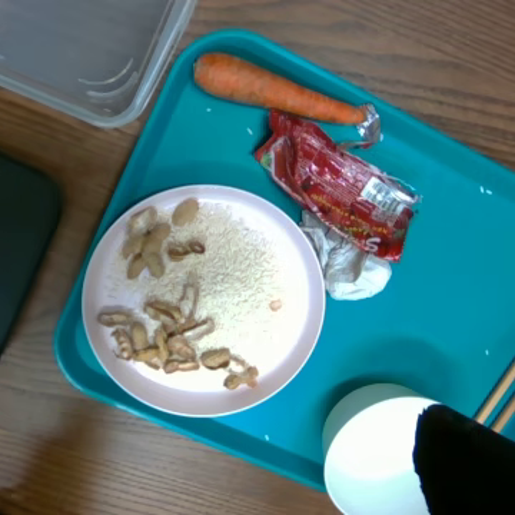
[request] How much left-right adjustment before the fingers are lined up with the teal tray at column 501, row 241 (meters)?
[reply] For the teal tray at column 501, row 241: 0.250m right.
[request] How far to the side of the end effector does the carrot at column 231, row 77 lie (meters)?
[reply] About 0.024m right, I think.
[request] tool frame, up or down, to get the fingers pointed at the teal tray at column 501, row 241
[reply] Go down.
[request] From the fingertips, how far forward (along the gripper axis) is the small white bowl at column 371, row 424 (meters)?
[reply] I'd say 0.224m.
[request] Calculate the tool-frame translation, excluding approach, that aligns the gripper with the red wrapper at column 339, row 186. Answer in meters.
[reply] Go 0.107m right and 0.032m down.
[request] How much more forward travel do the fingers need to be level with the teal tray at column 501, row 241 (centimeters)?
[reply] The teal tray at column 501, row 241 is 27.5cm ahead.
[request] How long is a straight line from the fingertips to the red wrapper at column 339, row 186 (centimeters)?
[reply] That's about 28.7cm.
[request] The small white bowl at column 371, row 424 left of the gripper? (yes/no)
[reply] no
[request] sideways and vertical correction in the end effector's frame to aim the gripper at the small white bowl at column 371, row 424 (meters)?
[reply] Go 0.151m right and 0.230m down.
